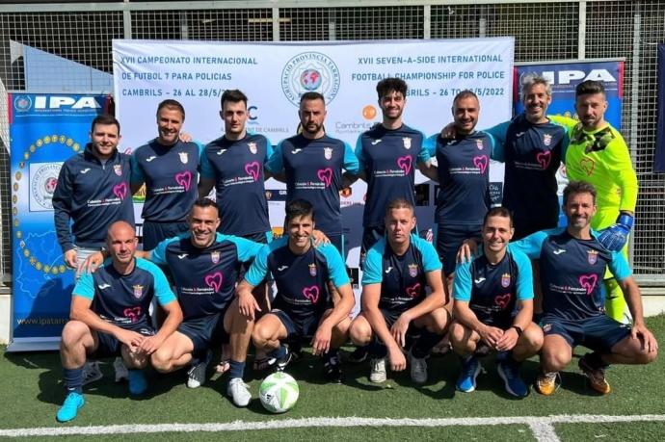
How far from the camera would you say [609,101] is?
4953 millimetres

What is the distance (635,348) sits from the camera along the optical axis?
341 cm

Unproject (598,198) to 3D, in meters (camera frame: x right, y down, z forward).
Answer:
(1.91, -0.16, 3.81)

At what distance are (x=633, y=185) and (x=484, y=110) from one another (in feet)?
5.33

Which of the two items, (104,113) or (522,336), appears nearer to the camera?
(522,336)

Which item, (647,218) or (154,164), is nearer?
(154,164)

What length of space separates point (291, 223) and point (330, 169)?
673 mm

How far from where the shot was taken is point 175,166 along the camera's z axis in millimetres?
4102

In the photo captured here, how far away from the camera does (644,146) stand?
205 inches

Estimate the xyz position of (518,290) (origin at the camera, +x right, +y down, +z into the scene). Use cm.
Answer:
(126, 47, 361)

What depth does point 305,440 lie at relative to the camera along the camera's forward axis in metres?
2.95

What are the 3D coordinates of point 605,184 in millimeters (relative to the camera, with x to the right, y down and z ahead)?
(1935, -259, 3764)

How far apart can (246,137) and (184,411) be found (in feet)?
6.85

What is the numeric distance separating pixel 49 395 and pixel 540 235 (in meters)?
3.63

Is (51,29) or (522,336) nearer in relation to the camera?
(522,336)

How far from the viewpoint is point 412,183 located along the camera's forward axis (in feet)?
13.8

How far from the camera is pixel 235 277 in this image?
392cm

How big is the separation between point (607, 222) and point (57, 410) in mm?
3970

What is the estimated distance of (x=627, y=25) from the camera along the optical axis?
5191 mm

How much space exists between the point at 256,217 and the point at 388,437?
1937 millimetres

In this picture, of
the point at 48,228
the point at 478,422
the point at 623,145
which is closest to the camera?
the point at 478,422

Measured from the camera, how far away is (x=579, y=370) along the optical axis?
4.00 m

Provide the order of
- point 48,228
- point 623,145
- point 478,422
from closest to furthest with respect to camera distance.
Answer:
point 478,422, point 623,145, point 48,228
